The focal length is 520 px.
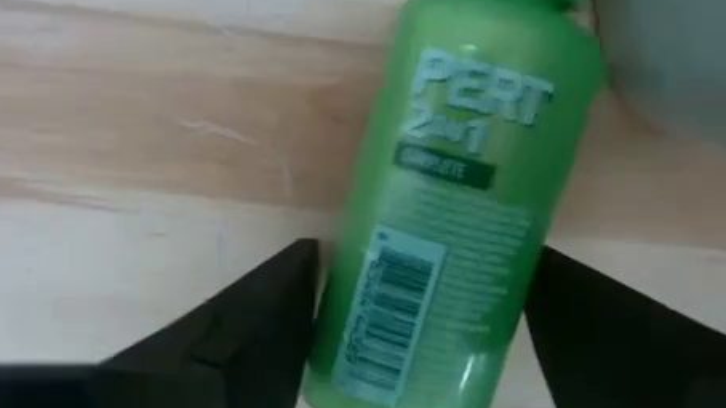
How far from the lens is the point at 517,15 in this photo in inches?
2.98

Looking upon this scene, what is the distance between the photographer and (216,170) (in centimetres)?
10.6

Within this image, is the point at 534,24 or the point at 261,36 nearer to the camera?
the point at 534,24

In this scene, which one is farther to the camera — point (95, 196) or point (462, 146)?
point (95, 196)

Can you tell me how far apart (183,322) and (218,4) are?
62 mm

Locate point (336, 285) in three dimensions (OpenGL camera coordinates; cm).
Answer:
(-0.4, -1.4, -8.9)

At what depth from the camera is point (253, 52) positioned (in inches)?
3.98

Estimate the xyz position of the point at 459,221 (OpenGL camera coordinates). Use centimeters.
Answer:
(1.5, -0.3, -8.1)

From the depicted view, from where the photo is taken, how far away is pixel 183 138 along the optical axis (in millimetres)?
105

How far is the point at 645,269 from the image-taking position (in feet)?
0.378

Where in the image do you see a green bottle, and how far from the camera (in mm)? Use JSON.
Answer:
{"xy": [458, 188], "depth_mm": 79}

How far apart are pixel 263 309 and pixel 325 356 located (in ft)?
0.067

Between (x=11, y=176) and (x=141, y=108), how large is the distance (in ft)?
0.100

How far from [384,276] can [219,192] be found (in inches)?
1.70

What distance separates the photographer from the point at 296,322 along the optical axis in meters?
0.087

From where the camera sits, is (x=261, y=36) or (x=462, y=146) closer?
(x=462, y=146)

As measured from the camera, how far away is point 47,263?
0.360 feet

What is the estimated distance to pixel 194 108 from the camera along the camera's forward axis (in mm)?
103
